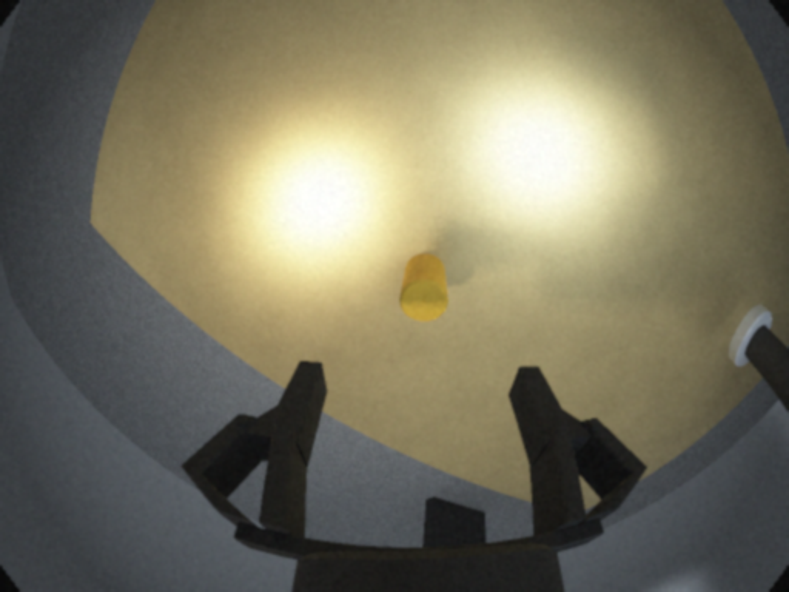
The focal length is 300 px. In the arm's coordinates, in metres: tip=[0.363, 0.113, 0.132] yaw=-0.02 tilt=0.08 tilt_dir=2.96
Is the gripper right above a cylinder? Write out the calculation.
Cylinder: at (424, 289)
Where the gripper would land: (425, 305)
Offset right in the image ≈ -0.001 m
Offset up in the image ≈ 0.010 m
Image right, in the arm's axes = (cos(yaw), sin(yaw)) = (cos(-0.02), sin(-0.02)) = (1.000, -0.020)
Image up, in the arm's axes = (-sin(yaw), cos(yaw)) = (0.020, 1.000)
Move = offset right * image right + offset up * image up = -0.001 * (1.000, -0.020) + 0.010 * (0.020, 1.000) = (-0.001, 0.010) m
Target = tip + move = (0.363, 0.113) + (-0.001, 0.010) = (0.362, 0.123) m
Length of the move = sqrt((-0.001)^2 + 0.010^2) = 0.010 m
Lined up (within 0.02 m)? 0.010 < 0.02, so yes
